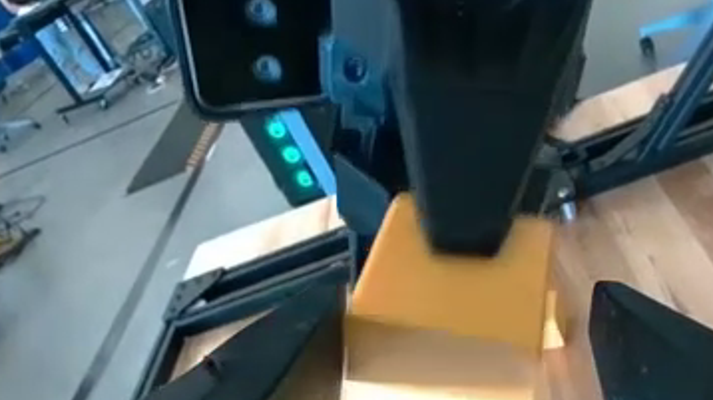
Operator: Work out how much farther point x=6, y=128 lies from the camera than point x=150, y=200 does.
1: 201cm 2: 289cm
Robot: 1: 201cm
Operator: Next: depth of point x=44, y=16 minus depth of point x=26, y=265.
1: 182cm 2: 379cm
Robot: 1: 182cm
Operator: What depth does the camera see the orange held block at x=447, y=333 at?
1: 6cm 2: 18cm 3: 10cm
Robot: 3: 10cm
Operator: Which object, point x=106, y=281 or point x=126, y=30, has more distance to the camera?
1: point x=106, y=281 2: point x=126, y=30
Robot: 2: point x=126, y=30
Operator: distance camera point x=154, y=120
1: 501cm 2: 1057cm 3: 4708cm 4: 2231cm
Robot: 1: 501cm
